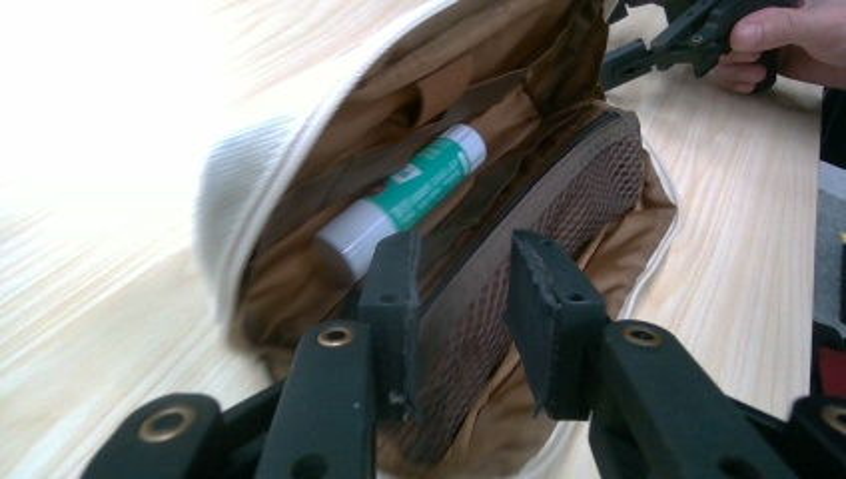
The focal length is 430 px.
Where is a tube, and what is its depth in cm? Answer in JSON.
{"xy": [406, 200], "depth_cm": 19.0}
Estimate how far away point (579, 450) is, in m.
0.17
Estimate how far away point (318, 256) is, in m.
0.18
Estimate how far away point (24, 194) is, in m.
0.20
